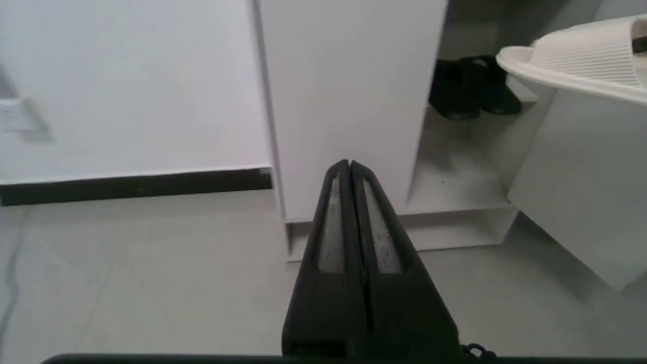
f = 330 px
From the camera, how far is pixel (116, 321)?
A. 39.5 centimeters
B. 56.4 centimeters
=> B.
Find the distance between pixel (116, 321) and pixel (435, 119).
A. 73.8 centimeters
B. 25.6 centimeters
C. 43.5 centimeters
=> A.
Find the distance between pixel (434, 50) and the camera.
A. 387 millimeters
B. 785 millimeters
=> A.
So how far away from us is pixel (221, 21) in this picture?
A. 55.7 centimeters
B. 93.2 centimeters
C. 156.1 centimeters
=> A.
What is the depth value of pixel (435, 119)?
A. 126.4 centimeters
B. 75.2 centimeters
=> B.
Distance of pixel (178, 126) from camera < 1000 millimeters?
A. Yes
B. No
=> A.
